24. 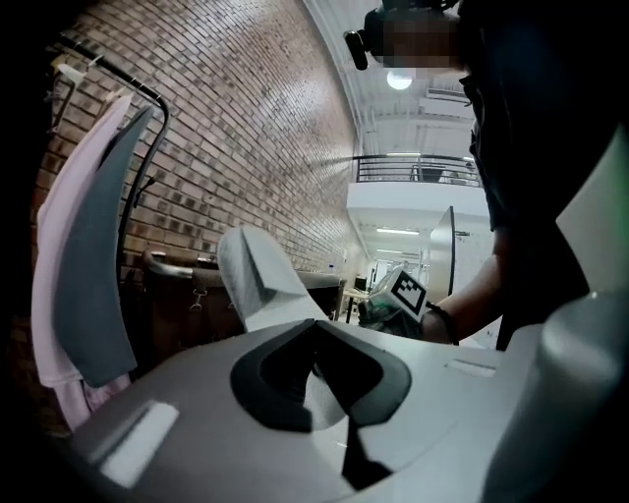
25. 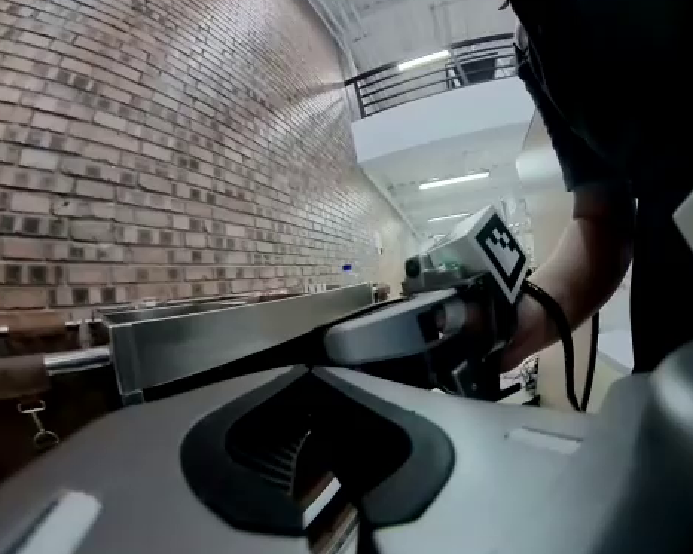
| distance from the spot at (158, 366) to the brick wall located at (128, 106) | 0.9 m. |
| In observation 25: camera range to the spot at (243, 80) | 0.9 m. |
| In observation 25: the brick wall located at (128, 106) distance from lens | 0.4 m. |
